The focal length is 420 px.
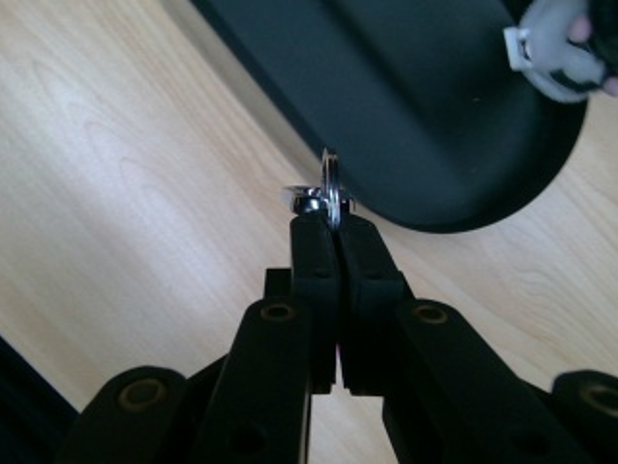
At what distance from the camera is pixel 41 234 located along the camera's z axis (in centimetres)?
25.8

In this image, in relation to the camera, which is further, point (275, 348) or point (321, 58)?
point (321, 58)

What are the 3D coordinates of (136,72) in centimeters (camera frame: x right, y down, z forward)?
(-10.4, -9.6, 24.7)

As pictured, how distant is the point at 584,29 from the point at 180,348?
0.28 metres

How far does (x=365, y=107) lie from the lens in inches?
10.05

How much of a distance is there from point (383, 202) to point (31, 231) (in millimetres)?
222

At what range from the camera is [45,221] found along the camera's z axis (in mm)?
256

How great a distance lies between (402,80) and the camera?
254mm

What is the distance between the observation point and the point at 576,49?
0.20 m

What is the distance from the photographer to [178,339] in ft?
0.89

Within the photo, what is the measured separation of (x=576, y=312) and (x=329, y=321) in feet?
0.88

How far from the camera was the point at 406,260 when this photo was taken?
27.2 centimetres

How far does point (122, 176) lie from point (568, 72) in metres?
0.25

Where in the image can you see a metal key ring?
[331,190]

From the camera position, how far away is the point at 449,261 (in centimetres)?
27.4

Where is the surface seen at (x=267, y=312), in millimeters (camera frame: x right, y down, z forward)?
(-7, 14, 74)

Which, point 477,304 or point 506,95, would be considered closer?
point 506,95

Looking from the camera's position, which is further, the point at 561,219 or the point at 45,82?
the point at 561,219
